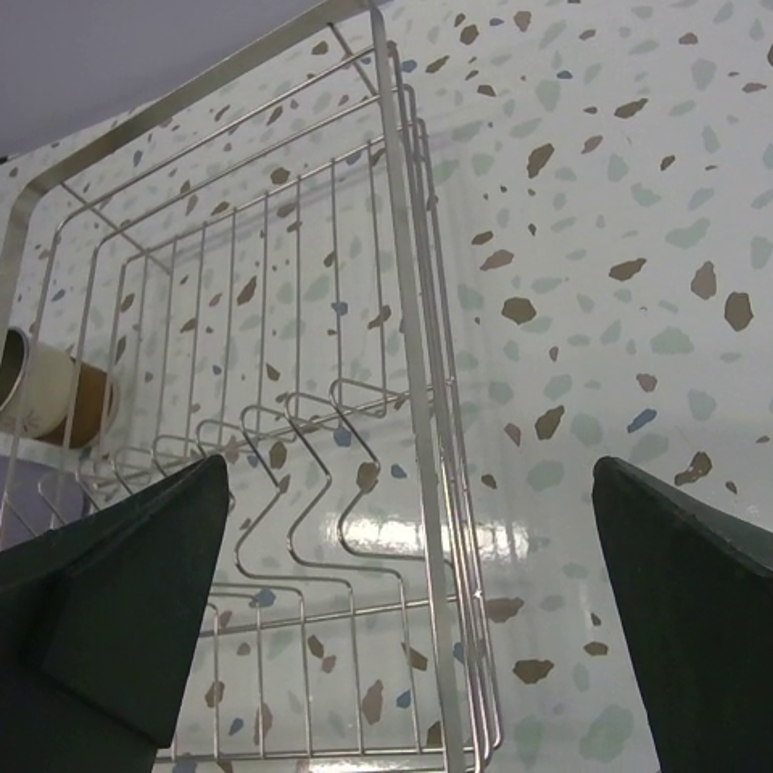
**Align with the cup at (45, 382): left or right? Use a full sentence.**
With respect to the fingers, the cup at (45, 382) is located on the left.

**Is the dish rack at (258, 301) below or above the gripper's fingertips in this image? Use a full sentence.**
In the image, the dish rack at (258, 301) is above the gripper's fingertips.

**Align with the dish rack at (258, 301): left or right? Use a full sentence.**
With respect to the fingers, the dish rack is located on the left.

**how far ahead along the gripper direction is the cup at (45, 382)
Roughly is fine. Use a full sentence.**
For the fingertips to be even with the cup at (45, 382), the arm must advance 21 cm.

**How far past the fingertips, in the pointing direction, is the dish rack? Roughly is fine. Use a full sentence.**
To be level with the dish rack, the gripper must still advance 27 cm.

